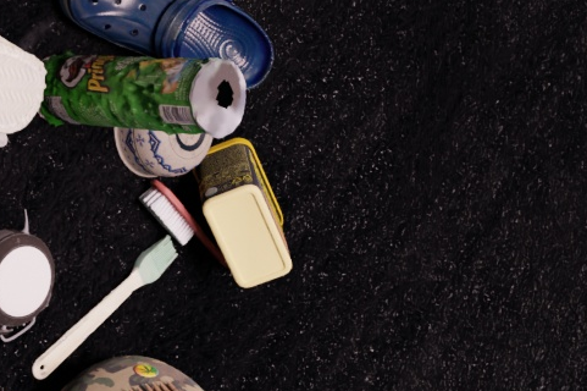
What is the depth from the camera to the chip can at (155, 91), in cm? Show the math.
Opposite edges: (45, 84), (246, 100)
True span across the line of sight ≈ 18.9 cm
Apparent span = √((246 − 45)² + (100 − 84)²) = 202 px
Focal length ≈ 1120 px
Depth = focal length × true span / apparent span = 1120 × 18.9 / 202 = 104.8 cm
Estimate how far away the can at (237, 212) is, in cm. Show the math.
Opposite edges: (214, 145), (270, 280)
True span across the line of sight ≈ 16.2 cm
Apparent span = √((270 − 214)² + (280 − 145)²) = 146 px
Depth = focal length × true span / apparent span = 1120 × 16.2 / 146 = 124.3 cm
